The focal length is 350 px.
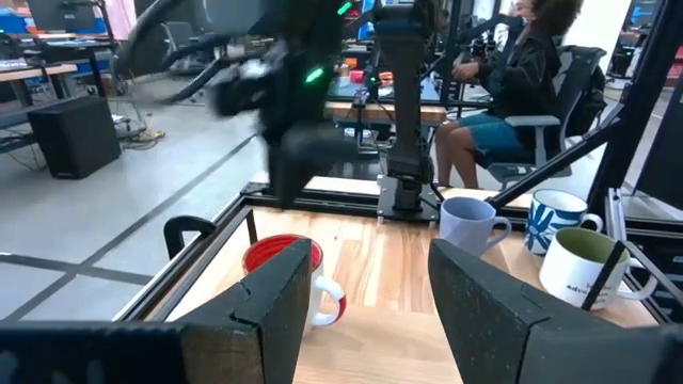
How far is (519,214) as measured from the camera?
0.73 meters

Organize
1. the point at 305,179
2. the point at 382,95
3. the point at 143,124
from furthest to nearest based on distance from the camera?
1. the point at 143,124
2. the point at 382,95
3. the point at 305,179

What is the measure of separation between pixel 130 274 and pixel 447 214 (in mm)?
2024

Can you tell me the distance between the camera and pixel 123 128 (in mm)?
4219

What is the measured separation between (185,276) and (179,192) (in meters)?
2.64

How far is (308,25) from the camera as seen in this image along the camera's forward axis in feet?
0.90

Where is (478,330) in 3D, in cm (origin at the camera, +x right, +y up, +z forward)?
(3.0, -3.0, 7.7)

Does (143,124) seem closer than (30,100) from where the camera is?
No

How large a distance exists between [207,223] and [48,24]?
16.106 feet

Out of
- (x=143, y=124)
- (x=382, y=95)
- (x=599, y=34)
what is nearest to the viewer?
(x=382, y=95)

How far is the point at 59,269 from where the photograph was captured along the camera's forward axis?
6.604 ft

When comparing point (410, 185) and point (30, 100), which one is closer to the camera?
point (410, 185)

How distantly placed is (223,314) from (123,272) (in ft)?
7.67

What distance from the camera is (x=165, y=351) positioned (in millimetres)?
35

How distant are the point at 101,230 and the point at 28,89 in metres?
2.48

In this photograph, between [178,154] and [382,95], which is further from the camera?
[178,154]

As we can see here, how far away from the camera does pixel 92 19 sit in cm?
429.6

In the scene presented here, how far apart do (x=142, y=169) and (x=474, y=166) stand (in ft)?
10.15

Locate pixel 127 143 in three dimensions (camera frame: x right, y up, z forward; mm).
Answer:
(-2522, 602, 3999)

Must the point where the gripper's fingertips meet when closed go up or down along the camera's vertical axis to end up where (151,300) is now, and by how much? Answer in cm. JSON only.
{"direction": "down", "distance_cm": 13.7}

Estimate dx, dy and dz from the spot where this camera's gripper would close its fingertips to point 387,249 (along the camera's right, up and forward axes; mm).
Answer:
(72, -82, 538)

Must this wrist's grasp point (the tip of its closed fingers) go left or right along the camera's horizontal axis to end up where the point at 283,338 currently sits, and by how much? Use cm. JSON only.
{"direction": "left", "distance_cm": 2.3}

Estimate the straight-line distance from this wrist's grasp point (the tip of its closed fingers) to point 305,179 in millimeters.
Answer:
230

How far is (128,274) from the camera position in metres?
1.98

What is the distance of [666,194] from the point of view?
2.44 meters

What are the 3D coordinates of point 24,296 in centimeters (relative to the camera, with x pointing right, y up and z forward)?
(-169.5, -53.5, 181.4)

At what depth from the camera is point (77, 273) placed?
1.98 meters
